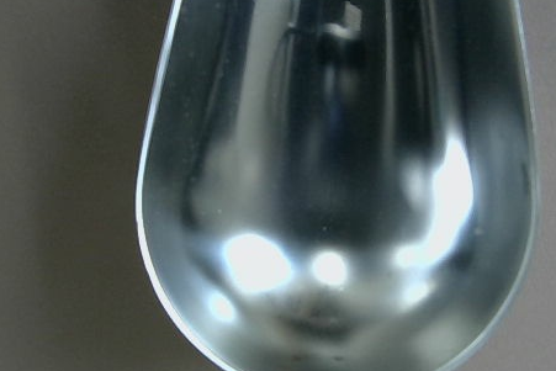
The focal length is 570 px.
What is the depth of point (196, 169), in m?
0.146
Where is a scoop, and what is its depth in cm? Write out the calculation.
Location: (338, 185)
Opposite edges: (139, 179), (535, 179)
Size in the image = 535 − 139 = 396 px
Real size ≈ 10.0 cm
Depth = focal length × real size ÷ size in the image = 570 × 10.0 ÷ 396 = 14.4 cm
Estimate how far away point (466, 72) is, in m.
0.150
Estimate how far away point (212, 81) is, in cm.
14.7
